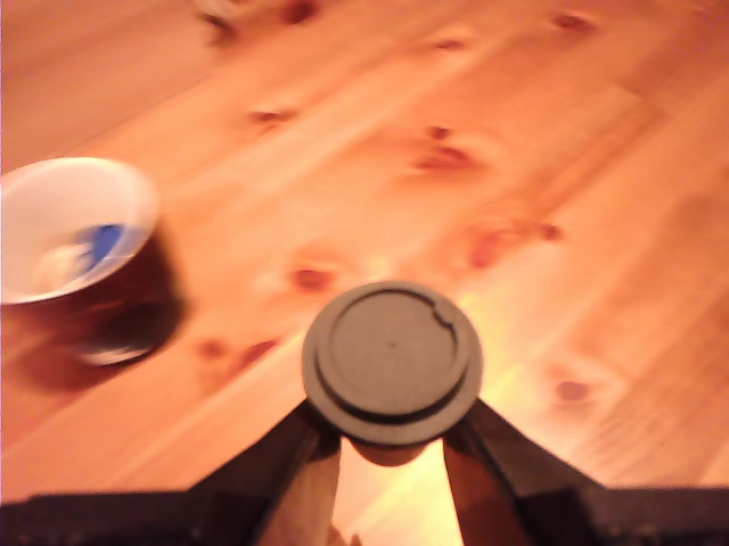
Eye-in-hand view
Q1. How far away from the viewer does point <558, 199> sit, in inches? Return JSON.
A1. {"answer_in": 13.0}

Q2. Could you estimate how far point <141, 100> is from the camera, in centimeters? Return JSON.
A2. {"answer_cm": 39.7}

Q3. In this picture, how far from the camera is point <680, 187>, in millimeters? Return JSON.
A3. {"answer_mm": 331}

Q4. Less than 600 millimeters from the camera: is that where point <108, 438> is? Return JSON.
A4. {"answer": true}

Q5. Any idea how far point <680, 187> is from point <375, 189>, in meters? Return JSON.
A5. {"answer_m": 0.195}

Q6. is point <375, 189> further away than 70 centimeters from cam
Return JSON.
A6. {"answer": false}

